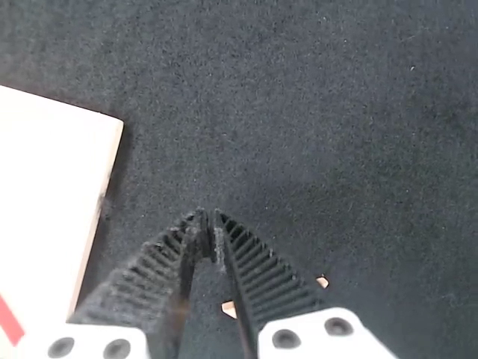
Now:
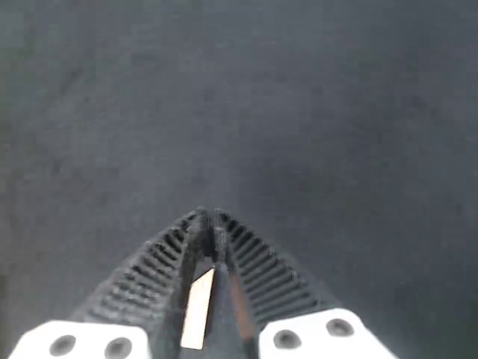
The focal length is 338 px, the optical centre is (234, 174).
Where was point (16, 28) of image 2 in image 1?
out of view
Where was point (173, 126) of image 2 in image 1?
[334, 128]
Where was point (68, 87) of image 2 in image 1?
[250, 48]
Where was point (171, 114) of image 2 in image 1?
[337, 116]
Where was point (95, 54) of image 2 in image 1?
[289, 27]
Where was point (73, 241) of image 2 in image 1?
[199, 199]
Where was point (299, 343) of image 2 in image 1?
on the gripper
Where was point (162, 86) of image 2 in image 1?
[339, 85]
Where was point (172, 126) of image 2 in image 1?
[334, 128]
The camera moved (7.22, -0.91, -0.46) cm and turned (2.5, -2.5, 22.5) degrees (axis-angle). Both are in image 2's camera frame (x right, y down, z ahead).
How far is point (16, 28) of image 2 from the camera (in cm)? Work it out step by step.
Same point in image 1: out of view, so can't triangulate
Depth by eye ≈ 16.4 cm
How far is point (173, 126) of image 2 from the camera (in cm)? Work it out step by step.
Same point in image 1: (334, 128)
Lens distortion: small
With the camera's turn undone = (334, 128) rotated by (-2.5, 2.5, -22.5) degrees = (326, 104)
Shift in x = 326 - 173 = 153 px
Pixels from centre = 326 - 234 = 92 px
Depth = (focal length * move right - pixels from centre * move ahead) / shift = (338 * 7.22 - 92 * (-0.46)) / 153 = (2440.36 - (-42.32)) / 153 = 2482.68 / 153 = 16.2 cm
